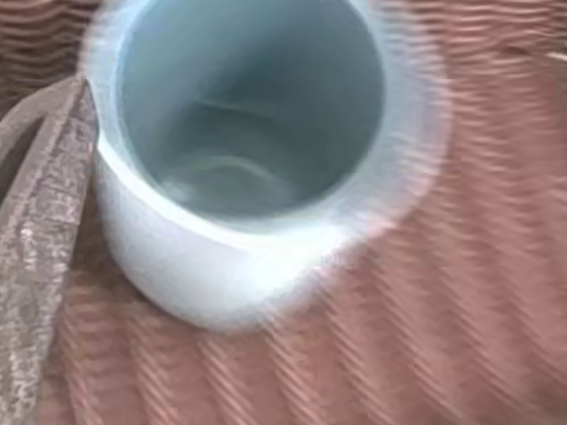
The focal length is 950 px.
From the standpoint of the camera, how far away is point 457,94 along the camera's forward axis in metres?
0.348

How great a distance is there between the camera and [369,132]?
23.8 centimetres

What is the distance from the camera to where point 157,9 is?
0.229 m

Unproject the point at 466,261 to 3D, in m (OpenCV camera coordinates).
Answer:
(0.064, 0.017, 0.328)

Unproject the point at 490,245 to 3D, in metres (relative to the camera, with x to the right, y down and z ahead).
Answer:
(0.074, 0.011, 0.331)

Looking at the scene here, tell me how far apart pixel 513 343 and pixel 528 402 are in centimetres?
2.0

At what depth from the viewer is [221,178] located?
0.320m

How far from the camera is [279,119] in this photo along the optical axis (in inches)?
12.17

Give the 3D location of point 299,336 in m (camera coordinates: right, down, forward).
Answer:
(0.006, 0.039, 0.310)

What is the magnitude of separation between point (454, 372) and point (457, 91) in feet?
0.342

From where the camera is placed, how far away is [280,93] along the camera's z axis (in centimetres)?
29.4

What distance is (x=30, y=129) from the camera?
0.368 ft

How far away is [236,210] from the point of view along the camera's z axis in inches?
12.55

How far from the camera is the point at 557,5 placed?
1.098 feet

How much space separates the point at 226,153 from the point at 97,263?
0.180 feet
